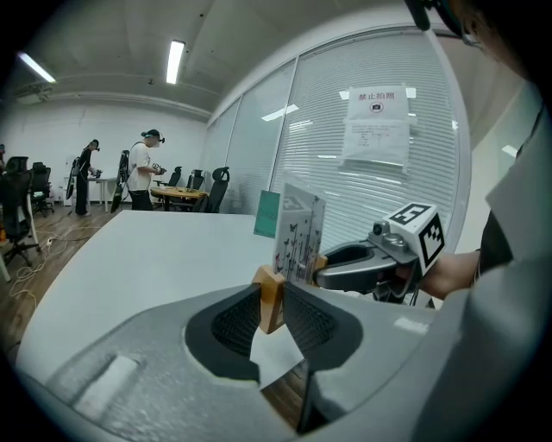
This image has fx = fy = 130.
Can you see whether the point at x=196, y=175 or the printed card at x=297, y=230 is farther from the camera?
=> It would be the point at x=196, y=175.
The point at x=173, y=188 or the point at x=334, y=277, which one's closer?
=> The point at x=334, y=277 is closer to the camera.
Looking at this photo, what's the depth of the point at x=260, y=100?
=> Its depth is about 4.0 feet.
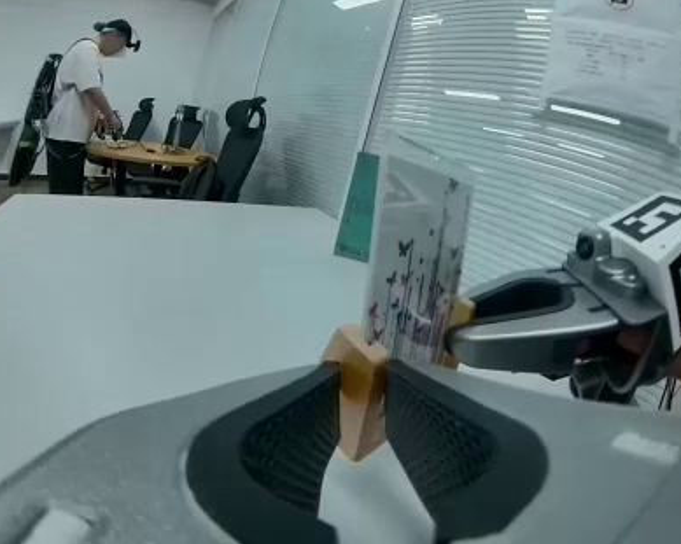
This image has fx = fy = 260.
Can you see whether the card at x=415, y=252 or the point at x=478, y=165 is farther from the camera?
=> It would be the point at x=478, y=165.
The wooden block at x=359, y=390 or the point at x=536, y=63, which one's closer?
=> The wooden block at x=359, y=390 is closer to the camera.
Looking at this photo, what's the depth of the point at x=517, y=268?
=> Its depth is about 1.9 feet.
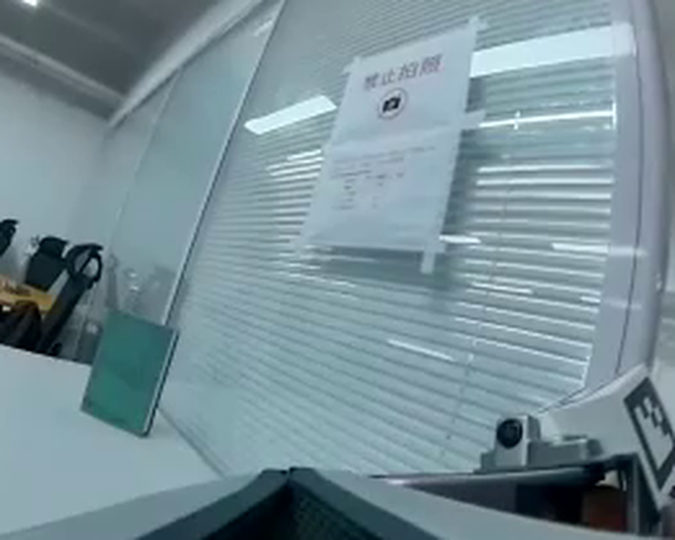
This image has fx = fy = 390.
Can you see whether the point at x=122, y=298 or the point at x=164, y=319 is farther from the camera?
=> It would be the point at x=122, y=298.
The point at x=252, y=347 or the point at x=55, y=334, which one's closer?
=> The point at x=252, y=347 is closer to the camera.
Looking at this photo, what's the depth of the point at x=565, y=135?
=> Its depth is about 1.8 feet.
